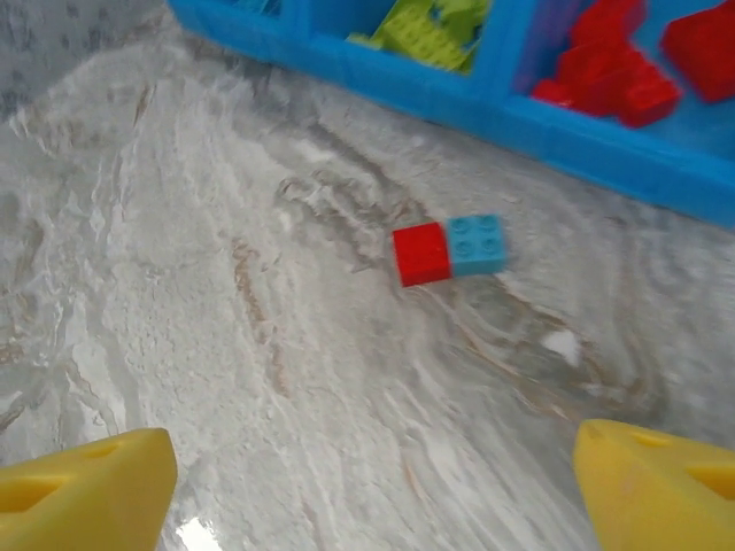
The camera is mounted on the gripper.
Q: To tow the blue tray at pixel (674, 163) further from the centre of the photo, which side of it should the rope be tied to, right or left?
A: Right.
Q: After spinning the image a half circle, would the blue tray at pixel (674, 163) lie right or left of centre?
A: Left.
